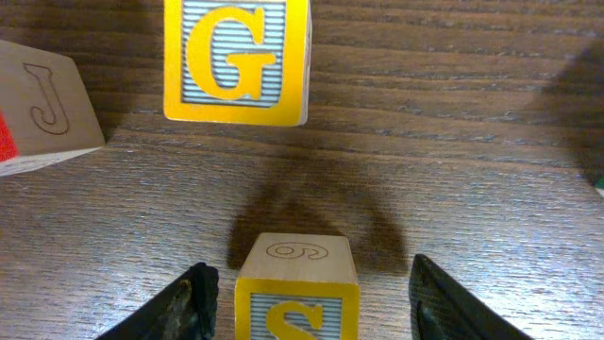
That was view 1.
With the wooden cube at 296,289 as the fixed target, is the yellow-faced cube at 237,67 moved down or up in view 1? down
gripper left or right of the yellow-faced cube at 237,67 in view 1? right
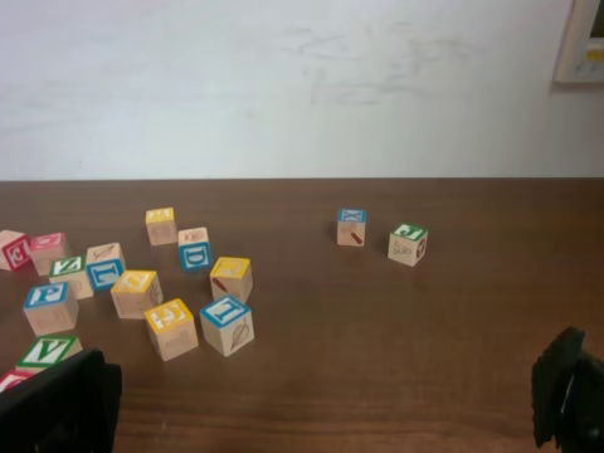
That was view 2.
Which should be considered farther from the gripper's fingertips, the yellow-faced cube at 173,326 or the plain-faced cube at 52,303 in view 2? plain-faced cube
